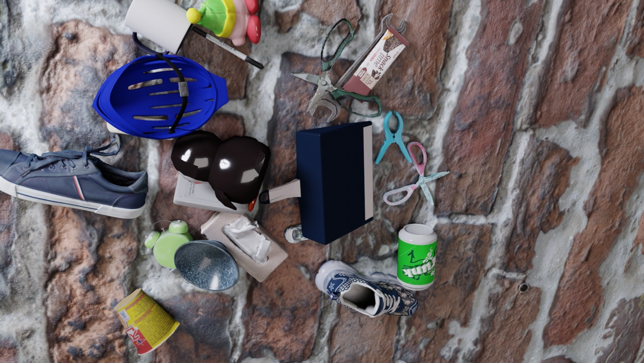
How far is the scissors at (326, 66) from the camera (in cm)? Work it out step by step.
Edge pixels: (339, 19), (375, 117)
Real size parallel to the image plane ≈ 21.2 cm
Apparent size = √((375 − 339)² + (117 − 19)²) = 104 px
Focal length ≈ 460 px
Distance from the camera = focal length × real size ÷ apparent size = 460 × 21.2 ÷ 104 = 93.8 cm
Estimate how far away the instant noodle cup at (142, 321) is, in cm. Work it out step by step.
Edge pixels: (126, 297), (162, 343)
Real size parallel to the image plane ≈ 12.6 cm
Apparent size = √((162 − 126)² + (343 − 297)²) = 58 px
Distance from the camera = focal length × real size ÷ apparent size = 460 × 12.6 ÷ 58 = 99.9 cm
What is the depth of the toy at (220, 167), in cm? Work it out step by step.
Edge pixels: (171, 156), (270, 156)
Real size parallel to the image plane ≈ 19.3 cm
Apparent size = 270 − 171 = 99 px
Distance from the camera = focal length × real size ÷ apparent size = 460 × 19.3 ÷ 99 = 89.7 cm
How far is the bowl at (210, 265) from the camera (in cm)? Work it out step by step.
Edge pixels: (175, 265), (238, 265)
Real size parallel to the image plane ≈ 13.0 cm
Apparent size = 238 − 175 = 63 px
Distance from the camera = focal length × real size ÷ apparent size = 460 × 13.0 ÷ 63 = 94.9 cm
